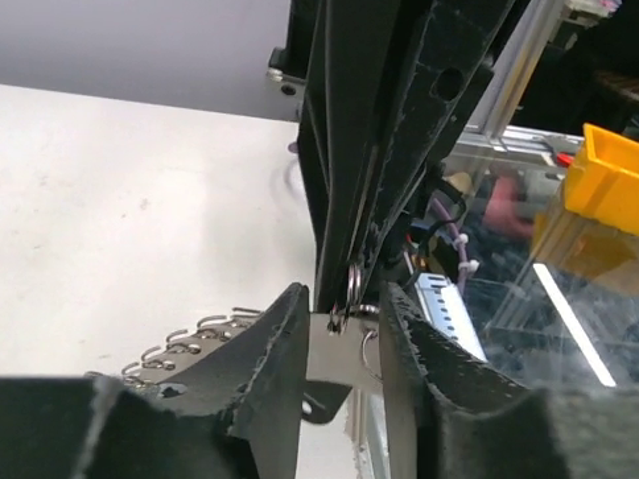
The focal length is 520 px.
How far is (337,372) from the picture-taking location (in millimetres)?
161

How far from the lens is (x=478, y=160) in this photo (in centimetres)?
71.7

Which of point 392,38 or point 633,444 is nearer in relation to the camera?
point 633,444

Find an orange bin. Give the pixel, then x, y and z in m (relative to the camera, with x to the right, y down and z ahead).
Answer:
(630, 186), at (0.372, -0.063, 0.596)

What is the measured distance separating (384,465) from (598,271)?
36.4 cm

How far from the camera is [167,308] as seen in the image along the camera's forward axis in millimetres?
408

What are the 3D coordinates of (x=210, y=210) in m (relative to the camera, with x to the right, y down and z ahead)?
(-0.105, -0.028, 0.509)

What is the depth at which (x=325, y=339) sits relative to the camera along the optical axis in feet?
0.524

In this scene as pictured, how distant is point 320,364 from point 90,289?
30.3 cm

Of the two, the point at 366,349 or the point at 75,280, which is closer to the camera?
the point at 366,349

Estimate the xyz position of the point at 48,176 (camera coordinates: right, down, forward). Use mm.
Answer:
(-257, -60, 501)

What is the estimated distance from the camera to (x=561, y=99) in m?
1.688

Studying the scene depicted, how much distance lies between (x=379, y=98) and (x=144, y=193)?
409 millimetres

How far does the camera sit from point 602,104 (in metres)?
1.563

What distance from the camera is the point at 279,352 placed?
0.093 metres

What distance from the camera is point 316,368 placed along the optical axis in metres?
0.161

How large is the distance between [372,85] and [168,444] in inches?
4.65

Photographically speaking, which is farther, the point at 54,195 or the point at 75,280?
the point at 54,195
